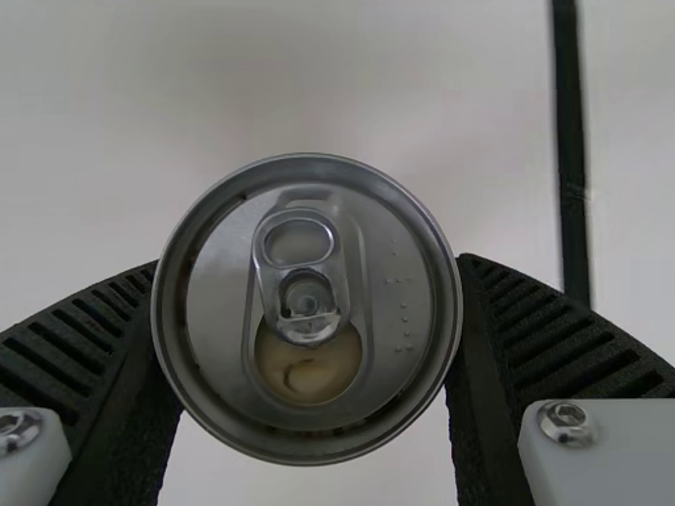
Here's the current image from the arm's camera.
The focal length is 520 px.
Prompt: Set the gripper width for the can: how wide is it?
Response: Roughly 54 mm

